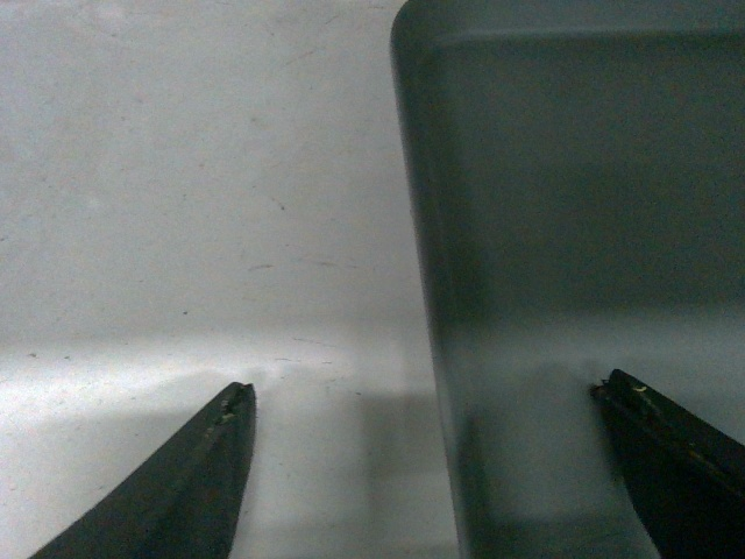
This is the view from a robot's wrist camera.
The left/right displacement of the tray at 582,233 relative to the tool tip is 5 cm to the right.
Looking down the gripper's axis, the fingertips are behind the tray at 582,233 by 4 cm.
